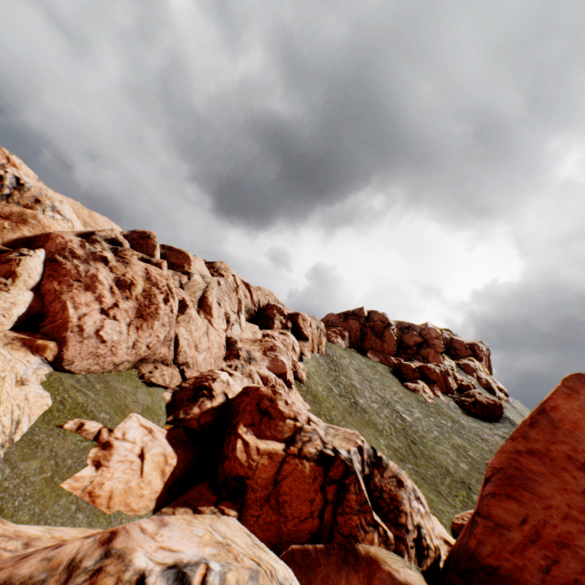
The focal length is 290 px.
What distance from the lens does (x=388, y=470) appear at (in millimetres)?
14102

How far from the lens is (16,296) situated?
1248cm

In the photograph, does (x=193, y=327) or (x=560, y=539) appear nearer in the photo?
(x=560, y=539)

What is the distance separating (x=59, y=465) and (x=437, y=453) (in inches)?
1457

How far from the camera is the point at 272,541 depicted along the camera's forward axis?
10.8 meters

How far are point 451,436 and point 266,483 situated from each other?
38827mm

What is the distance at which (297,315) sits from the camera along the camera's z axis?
4500cm

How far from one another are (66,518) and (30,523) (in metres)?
0.83

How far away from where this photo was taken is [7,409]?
29.3 feet

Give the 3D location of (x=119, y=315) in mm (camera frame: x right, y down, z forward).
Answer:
(-8559, 1152, 14453)

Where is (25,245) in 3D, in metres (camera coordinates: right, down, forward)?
(-14.21, -2.50, 15.55)

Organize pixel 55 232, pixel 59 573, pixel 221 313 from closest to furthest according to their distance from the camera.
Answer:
1. pixel 59 573
2. pixel 55 232
3. pixel 221 313

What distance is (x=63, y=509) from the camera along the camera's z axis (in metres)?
8.55

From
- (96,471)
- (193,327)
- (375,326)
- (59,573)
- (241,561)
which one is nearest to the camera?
(59,573)

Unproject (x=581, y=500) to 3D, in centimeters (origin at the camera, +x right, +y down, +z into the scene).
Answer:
(1172, 843, 1185)

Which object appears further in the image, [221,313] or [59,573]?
[221,313]

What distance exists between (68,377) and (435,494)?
30817 millimetres

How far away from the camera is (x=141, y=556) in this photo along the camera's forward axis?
191 inches

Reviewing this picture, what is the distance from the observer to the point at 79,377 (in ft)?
40.3

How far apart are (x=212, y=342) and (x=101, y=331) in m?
9.07

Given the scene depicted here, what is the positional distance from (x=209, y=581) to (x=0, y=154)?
101 m

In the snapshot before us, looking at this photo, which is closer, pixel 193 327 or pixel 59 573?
pixel 59 573

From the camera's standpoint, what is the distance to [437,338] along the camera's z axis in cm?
7006
